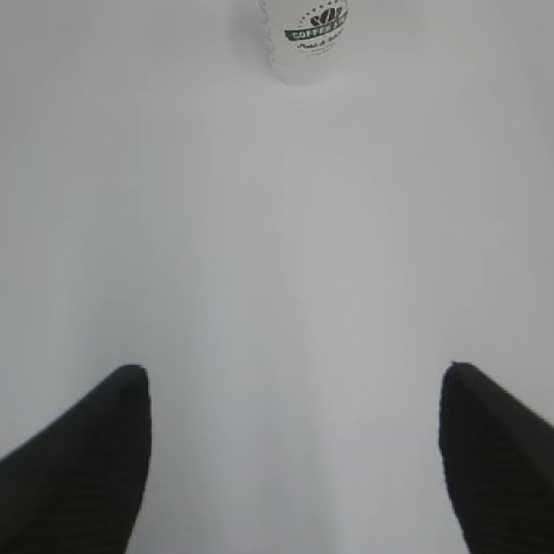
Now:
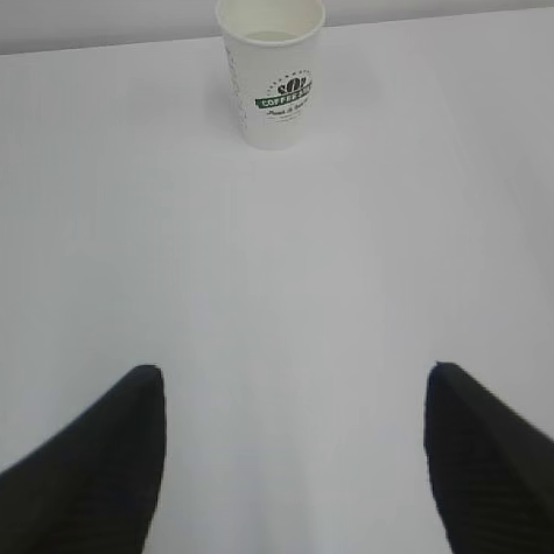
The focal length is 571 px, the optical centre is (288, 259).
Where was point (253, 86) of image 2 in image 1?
[282, 18]
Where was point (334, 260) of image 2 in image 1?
[366, 214]
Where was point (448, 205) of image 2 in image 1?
[494, 153]
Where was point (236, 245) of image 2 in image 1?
[262, 195]
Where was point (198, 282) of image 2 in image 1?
[223, 236]
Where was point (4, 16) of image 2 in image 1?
out of view
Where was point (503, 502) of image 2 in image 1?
on the gripper
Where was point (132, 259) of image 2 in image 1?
[154, 209]
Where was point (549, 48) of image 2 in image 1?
out of view
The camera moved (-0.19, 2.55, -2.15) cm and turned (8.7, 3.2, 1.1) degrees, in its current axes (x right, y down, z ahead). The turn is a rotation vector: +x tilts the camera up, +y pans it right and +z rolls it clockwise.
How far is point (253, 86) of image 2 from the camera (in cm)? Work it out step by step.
In image 1: (282, 18)
Lens distortion: small
Without the rotation = (282, 18) rotated by (-8.7, -3.2, -1.1) degrees = (247, 115)
Parallax in y = 115 - 86 = 29 px
Pixels from centre = 115 - 259 = -144 px
Depth = (focal length × move down - pixels from centre × move ahead) / parallax = (571 × 2.55 - (-144) × (-2.15)) / 29 = (1456.05 - 309.6) / 29 = 1146.45 / 29 = 39.5 cm
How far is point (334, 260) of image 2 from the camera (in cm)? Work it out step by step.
In image 1: (366, 214)
Lens distortion: small
Without the rotation = (366, 214) rotated by (-8.7, -3.2, -1.1) degrees = (334, 300)
Parallax in y = 300 - 260 = 40 px
Pixels from centre = 300 - 259 = 41 px
Depth = (focal length × move down - pixels from centre × move ahead) / parallax = (571 × 2.55 - 41 × (-2.15)) / 40 = (1456.05 - (-88.15)) / 40 = 1544.2 / 40 = 38.6 cm
